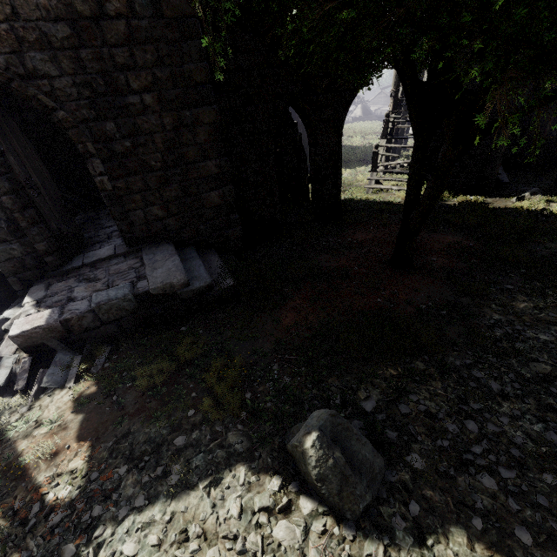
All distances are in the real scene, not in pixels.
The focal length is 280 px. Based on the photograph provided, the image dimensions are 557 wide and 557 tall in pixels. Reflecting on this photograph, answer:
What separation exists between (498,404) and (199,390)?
4569mm

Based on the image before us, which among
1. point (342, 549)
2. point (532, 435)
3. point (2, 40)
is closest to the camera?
point (342, 549)

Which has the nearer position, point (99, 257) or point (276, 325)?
point (276, 325)

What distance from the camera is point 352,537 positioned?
113 inches

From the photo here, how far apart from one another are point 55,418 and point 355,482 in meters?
4.82

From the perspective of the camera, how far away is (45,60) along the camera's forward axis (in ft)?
17.8

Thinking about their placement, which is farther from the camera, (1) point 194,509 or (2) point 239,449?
(2) point 239,449

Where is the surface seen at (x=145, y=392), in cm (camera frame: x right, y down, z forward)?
(-233, 201, 489)

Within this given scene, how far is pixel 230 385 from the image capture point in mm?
4695

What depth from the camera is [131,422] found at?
441cm

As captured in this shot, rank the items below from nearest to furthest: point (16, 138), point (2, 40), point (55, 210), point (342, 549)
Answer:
point (342, 549) < point (2, 40) < point (16, 138) < point (55, 210)

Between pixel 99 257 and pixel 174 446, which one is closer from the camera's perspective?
pixel 174 446

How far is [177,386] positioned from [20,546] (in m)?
2.37

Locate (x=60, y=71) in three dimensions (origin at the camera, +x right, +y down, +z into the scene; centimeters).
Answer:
(-438, -415, 559)

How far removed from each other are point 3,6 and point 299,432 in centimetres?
848

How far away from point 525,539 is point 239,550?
2.85 m

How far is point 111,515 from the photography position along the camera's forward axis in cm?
333

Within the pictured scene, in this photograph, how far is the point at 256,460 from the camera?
3.68m

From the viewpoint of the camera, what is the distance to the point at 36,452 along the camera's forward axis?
13.7 feet

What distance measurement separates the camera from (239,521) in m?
3.13

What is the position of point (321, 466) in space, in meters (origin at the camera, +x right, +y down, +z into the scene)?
(0.44, 1.92, 2.86)

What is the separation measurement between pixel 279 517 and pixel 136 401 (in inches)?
117

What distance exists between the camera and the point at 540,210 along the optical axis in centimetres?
973
